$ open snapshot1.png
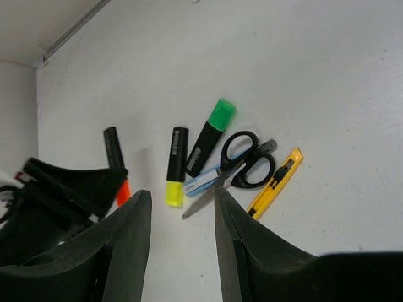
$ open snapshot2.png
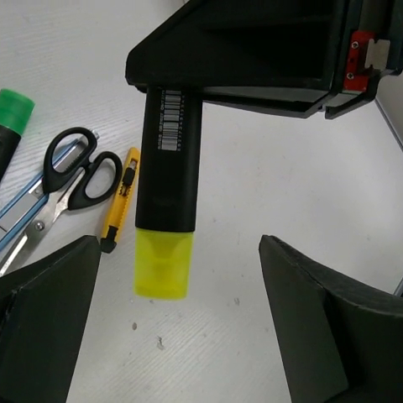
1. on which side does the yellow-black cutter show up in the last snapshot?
left
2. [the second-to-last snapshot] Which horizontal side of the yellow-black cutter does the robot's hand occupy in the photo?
left
